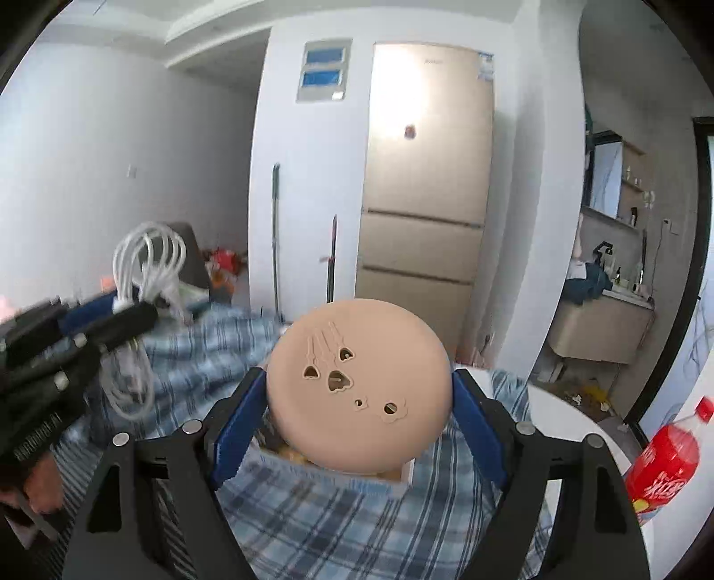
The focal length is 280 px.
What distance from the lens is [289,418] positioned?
0.095 meters

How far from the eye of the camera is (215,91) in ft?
7.288

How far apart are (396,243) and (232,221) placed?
9.545 ft

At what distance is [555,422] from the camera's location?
0.358 meters

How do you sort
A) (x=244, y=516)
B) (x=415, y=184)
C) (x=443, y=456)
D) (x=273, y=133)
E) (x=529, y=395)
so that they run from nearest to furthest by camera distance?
(x=244, y=516) → (x=443, y=456) → (x=529, y=395) → (x=415, y=184) → (x=273, y=133)

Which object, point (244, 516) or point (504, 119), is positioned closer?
point (244, 516)

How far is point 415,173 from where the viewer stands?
1.003 metres

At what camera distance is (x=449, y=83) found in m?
0.818

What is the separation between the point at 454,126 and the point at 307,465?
3.812 feet

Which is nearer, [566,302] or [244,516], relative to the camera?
[244,516]

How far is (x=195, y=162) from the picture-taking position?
2.392 metres

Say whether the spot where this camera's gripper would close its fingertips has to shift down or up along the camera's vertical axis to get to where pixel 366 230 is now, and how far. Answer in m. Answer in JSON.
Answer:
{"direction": "up", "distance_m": 0.323}

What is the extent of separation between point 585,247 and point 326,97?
1.741m

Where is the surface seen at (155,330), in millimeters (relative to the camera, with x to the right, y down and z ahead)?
(-408, 67, 450)

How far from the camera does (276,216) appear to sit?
68.75 inches

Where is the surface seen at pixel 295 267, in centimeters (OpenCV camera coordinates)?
(-41.1, -20.9, 184.2)

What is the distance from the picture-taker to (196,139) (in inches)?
90.12

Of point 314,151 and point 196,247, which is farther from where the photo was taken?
point 314,151

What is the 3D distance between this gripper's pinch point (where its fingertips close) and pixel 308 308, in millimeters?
1835

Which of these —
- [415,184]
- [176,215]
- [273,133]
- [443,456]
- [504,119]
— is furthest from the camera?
[176,215]

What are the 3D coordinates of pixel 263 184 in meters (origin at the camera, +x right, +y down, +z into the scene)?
(-0.633, -0.773, 1.690)

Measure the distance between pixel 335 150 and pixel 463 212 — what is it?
0.931m

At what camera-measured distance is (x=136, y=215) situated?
187.5 cm

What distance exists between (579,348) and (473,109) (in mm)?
1302

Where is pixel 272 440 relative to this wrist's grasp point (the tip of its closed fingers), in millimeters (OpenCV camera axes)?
(-98, 130, 151)

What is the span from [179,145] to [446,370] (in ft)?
10.429

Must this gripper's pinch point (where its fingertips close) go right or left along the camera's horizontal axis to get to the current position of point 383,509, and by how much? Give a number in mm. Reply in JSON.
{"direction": "right", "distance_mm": 30}
